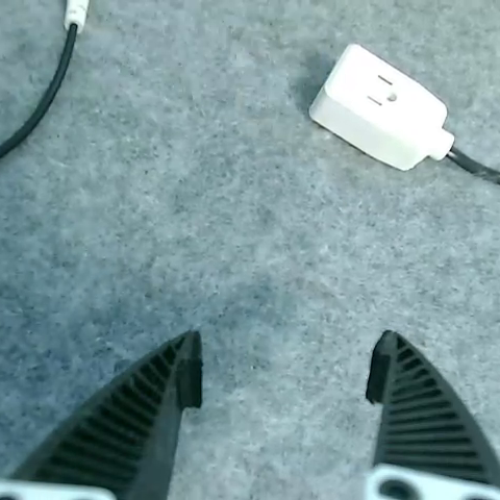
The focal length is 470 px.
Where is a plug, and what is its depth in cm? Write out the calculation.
Location: (370, 104)
Edges: (328, 78), (447, 151)
Size in the image = √((447 - 328)² + (151 - 78)²) = 140 px
Physical size ≈ 5.6 cm
Distance = focal length · physical size / size in the image = 470 · 5.6 / 140 = 18.8 cm
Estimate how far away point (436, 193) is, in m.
0.195
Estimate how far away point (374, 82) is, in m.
0.186
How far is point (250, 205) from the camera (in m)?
0.178
